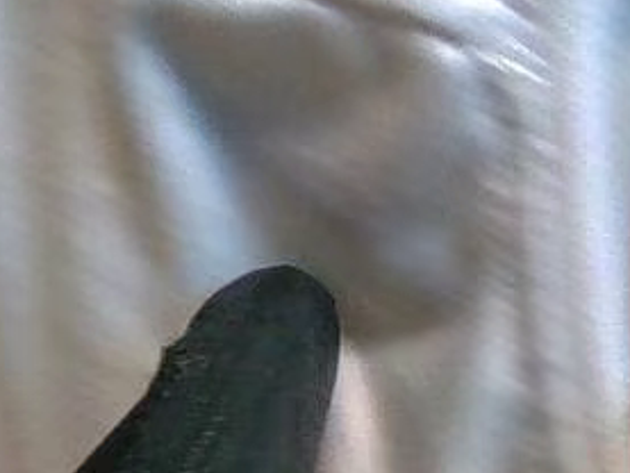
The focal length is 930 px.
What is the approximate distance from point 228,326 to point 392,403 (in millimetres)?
24

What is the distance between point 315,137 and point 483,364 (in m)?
0.03

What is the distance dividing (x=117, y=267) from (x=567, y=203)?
0.05 meters

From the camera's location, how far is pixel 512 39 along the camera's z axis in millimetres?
89

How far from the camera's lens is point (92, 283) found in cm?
11.3

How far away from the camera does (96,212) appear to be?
11.2 centimetres

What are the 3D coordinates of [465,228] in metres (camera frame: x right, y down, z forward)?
(0.016, -0.001, 0.095)

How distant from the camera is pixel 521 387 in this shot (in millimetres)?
96

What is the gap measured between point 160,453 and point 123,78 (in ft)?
0.17

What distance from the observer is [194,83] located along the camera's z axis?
0.10m

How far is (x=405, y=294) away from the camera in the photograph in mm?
100

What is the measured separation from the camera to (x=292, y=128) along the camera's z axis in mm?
100

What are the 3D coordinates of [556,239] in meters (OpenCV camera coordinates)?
(0.025, 0.000, 0.092)

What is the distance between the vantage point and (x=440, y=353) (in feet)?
0.33

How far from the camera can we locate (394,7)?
0.294ft

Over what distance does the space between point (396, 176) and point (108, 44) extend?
0.118 ft

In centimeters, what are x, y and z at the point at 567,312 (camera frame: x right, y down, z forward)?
(2.6, 0.8, 9.3)

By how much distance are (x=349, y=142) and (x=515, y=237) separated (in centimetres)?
2.0
